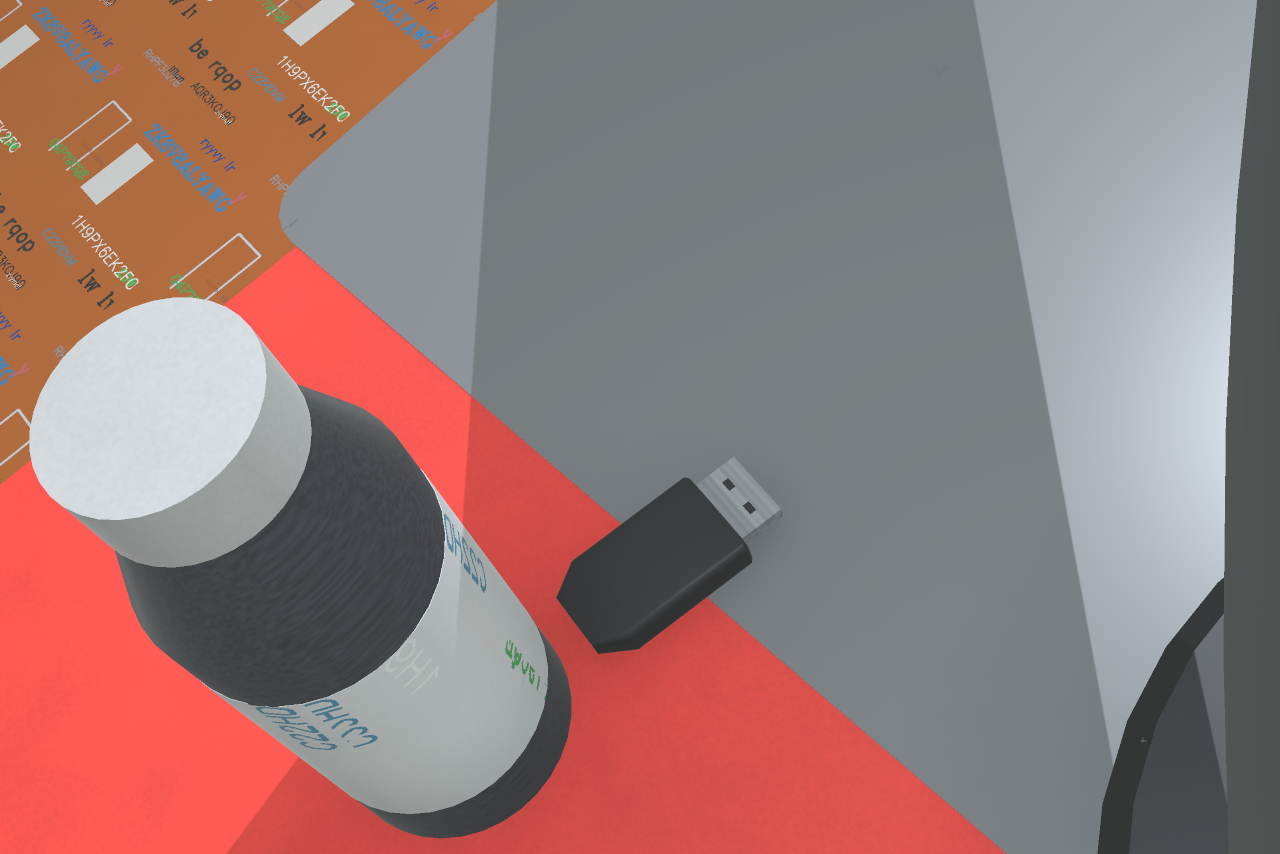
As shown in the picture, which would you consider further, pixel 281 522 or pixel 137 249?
pixel 137 249

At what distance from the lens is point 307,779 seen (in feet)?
0.927

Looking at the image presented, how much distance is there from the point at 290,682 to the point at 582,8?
19.9 cm

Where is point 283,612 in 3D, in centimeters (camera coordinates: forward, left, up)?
(20.0, 4.4, -2.3)

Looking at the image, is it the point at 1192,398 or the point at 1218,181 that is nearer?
the point at 1192,398

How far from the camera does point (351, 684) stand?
0.214 m

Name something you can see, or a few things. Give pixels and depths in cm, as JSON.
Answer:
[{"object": "bottle", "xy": [303, 567], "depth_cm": 19.8}]

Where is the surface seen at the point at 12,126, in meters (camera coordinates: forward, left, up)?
(1.614, 0.631, 0.302)

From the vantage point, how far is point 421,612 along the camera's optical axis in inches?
8.53

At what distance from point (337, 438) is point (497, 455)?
0.104 meters

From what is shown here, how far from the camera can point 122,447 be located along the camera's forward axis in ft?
0.609

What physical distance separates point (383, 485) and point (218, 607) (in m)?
0.026

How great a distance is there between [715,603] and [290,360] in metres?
0.108

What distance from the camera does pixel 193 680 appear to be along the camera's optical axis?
0.298m

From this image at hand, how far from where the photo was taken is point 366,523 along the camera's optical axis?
0.204m

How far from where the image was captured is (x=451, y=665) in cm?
22.9

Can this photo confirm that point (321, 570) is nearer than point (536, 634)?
Yes

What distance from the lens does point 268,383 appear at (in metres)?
0.186
